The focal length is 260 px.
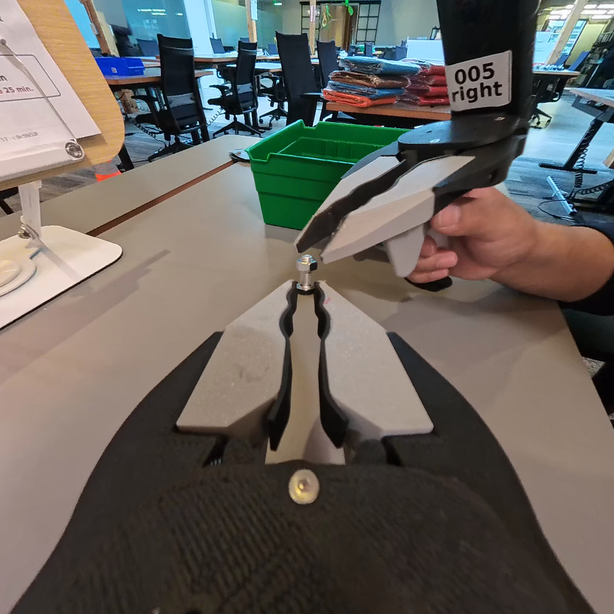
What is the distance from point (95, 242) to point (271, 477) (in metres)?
0.423

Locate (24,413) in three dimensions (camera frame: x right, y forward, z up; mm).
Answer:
(-208, 189, -78)

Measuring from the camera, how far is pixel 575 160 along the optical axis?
9.208 feet

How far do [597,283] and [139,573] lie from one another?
392 millimetres

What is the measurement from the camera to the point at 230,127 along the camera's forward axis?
11.748 ft

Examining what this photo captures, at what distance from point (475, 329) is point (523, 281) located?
74mm

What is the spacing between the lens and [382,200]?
137mm

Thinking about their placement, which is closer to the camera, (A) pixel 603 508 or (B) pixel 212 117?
(A) pixel 603 508

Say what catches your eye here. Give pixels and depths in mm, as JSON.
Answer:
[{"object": "grey table", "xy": [166, 265], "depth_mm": 319}, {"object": "green bin", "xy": [299, 172], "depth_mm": 319}, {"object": "silver hex nut", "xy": [307, 264], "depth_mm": 136}]

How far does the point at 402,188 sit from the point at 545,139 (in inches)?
223.53

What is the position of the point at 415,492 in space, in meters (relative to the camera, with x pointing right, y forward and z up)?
(0.021, 0.049, -0.035)

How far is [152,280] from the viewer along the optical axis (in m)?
0.299

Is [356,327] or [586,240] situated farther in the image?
[586,240]

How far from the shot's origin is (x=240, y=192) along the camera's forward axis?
1.577 feet

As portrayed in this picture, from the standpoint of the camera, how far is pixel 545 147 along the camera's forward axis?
3592 mm

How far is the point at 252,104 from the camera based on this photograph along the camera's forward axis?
347.9cm

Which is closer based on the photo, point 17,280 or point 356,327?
point 356,327

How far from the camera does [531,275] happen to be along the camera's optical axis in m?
0.256
